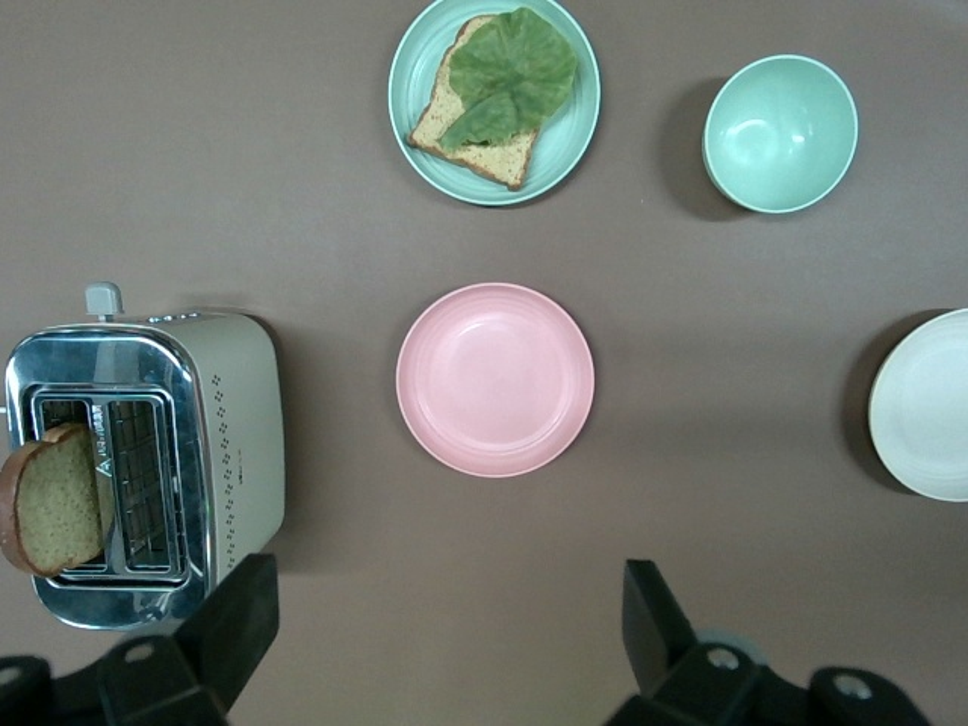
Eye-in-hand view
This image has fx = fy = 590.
- Hey, how wide's the pink plate at (495,371)?
- 19.7 cm
- Estimate the true distance between the blue plate at (566,135) and the pink plate at (495,371).
- 24.0 cm
- Tell me how far into the scene the blue plate at (566,135) sits, measured from the camera.
- 56.1 cm
